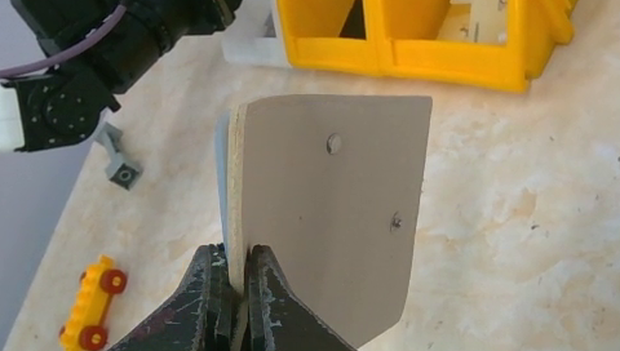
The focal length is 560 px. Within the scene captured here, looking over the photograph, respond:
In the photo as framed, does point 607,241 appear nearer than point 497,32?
Yes

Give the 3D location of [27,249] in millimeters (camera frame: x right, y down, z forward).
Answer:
(-432, 113, 813)

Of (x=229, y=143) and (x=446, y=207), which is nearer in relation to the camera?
(x=229, y=143)

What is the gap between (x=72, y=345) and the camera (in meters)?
0.567

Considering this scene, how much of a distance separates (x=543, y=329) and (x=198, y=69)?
549mm

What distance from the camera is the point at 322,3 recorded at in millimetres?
539

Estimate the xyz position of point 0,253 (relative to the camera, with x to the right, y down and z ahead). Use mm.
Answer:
(-458, 116, 782)

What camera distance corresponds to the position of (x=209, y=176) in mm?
599

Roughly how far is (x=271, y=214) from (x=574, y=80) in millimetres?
302

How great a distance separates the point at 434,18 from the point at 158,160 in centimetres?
38.5

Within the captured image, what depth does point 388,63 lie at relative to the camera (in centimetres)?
44.2

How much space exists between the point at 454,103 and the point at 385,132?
0.846 feet

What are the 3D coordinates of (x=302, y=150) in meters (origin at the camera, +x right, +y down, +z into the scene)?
(-0.002, -0.007, 0.157)

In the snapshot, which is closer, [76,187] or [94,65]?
[94,65]

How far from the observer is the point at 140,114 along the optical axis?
786mm

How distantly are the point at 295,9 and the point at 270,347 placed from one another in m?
0.476

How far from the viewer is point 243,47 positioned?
0.598 meters

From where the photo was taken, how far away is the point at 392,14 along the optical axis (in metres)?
0.431

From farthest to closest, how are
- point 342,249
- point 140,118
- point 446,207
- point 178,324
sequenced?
point 140,118
point 446,207
point 342,249
point 178,324

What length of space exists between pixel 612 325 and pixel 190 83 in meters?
0.570

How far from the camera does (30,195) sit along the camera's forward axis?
823 mm

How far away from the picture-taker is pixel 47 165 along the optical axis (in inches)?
33.26

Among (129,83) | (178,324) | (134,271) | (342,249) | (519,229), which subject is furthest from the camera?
(134,271)
